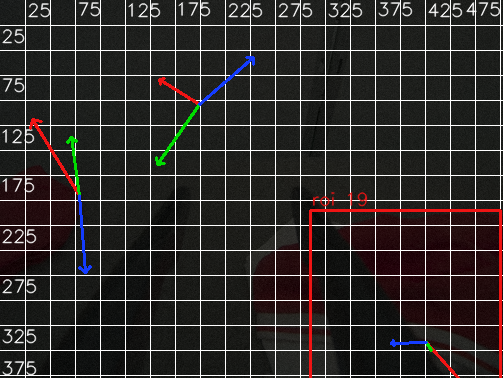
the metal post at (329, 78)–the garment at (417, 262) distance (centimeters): 59.3
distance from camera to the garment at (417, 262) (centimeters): 19.7
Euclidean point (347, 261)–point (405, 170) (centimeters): 42.7
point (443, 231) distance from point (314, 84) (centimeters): 56.1
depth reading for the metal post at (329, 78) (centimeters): 67.5
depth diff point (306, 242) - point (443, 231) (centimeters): -12.0
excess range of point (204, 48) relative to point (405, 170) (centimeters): 15.1
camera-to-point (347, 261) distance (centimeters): 7.3
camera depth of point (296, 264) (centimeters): 19.3
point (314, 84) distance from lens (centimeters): 67.6
